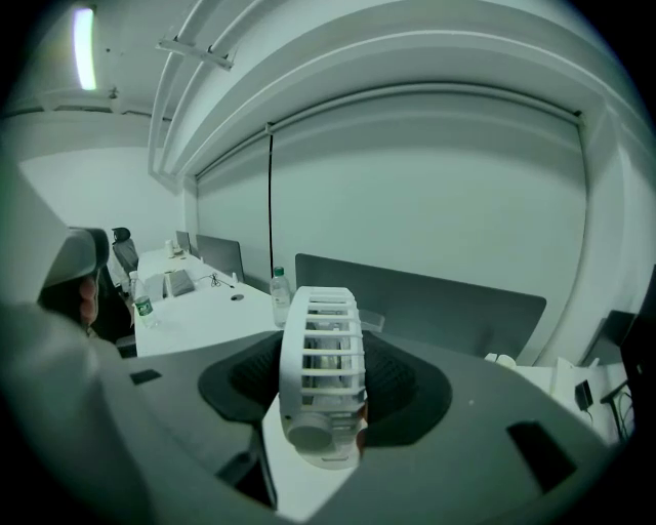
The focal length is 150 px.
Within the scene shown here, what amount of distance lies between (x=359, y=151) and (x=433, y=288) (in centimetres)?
64.0

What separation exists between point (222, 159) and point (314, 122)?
1107mm

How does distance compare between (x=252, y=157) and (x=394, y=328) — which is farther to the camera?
(x=252, y=157)

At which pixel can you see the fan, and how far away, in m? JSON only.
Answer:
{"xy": [320, 353], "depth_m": 0.074}

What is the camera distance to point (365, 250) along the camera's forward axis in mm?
705

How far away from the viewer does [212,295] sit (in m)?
0.683

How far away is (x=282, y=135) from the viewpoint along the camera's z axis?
2.694ft

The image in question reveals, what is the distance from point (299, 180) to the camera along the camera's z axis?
2.690 ft

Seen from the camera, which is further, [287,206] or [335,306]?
[287,206]

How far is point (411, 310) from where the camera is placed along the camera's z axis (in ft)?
1.272

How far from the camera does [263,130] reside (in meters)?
0.856

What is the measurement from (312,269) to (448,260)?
1.753ft

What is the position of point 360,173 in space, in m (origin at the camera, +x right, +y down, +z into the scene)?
(0.152, -0.380, 0.640)

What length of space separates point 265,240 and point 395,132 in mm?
1008

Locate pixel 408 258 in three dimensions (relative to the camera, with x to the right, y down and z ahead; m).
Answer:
(0.345, 0.004, 0.607)

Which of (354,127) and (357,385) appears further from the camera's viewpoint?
(354,127)

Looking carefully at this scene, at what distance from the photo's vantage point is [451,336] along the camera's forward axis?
33.7 cm

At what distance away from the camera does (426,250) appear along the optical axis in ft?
1.839
